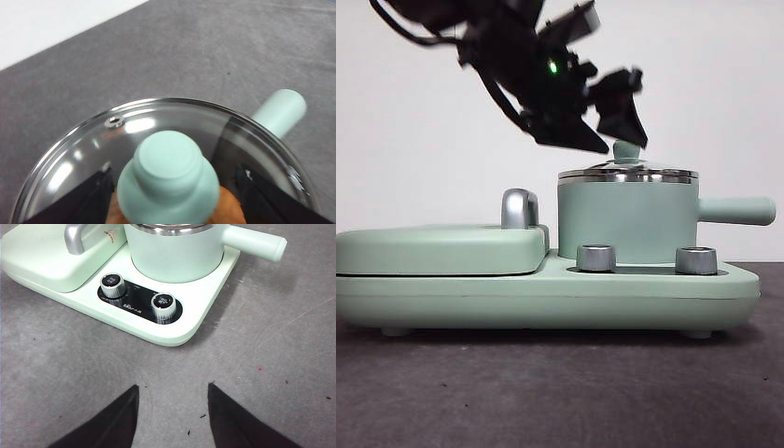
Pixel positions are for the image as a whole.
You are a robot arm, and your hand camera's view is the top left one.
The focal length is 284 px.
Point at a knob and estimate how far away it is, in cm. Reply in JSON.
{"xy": [168, 182], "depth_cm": 11.6}
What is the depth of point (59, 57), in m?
0.488
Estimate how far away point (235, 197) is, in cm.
17.6
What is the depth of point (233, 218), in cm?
15.9
